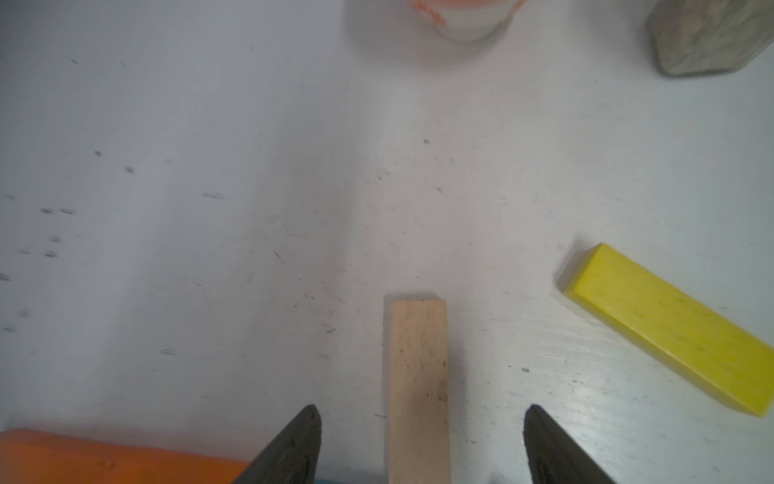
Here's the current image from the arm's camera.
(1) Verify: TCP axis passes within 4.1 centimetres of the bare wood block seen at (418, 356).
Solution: yep
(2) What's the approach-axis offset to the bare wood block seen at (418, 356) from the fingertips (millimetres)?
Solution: 40 millimetres in the pointing direction.
